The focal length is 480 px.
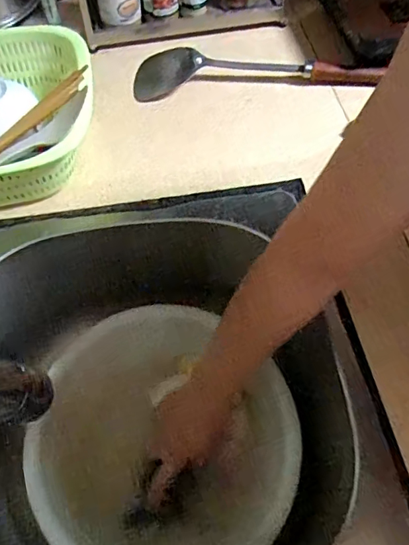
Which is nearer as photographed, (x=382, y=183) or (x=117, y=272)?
(x=382, y=183)

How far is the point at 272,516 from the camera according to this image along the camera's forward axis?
498 millimetres

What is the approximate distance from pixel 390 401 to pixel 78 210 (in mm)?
373

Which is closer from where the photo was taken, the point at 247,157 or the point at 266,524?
the point at 266,524

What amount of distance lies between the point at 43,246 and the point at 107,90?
247 millimetres

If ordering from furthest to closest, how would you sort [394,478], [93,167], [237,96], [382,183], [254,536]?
1. [237,96]
2. [93,167]
3. [254,536]
4. [394,478]
5. [382,183]

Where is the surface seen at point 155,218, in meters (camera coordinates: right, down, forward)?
(-0.056, -0.062, 0.546)

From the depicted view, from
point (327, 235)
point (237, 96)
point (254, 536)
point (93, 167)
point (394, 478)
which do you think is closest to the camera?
point (327, 235)

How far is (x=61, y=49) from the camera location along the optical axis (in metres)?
0.564

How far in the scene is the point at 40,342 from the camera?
0.606 metres

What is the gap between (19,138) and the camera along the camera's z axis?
49.9cm

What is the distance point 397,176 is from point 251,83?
0.392 m

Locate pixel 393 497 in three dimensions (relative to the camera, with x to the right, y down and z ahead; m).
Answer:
(0.154, 0.184, 0.428)

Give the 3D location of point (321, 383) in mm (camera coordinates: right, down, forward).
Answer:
(125, 118, 540)

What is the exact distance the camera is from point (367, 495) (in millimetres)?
431

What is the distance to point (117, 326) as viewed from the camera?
1.931 feet

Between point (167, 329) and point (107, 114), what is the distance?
0.292 m

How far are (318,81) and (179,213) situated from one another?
270 millimetres

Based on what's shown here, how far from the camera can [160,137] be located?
1.982 ft

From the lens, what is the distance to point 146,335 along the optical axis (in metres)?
0.606

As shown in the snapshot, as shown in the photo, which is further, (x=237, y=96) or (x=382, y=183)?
(x=237, y=96)

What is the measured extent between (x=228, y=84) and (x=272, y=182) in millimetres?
175

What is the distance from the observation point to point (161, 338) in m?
0.613
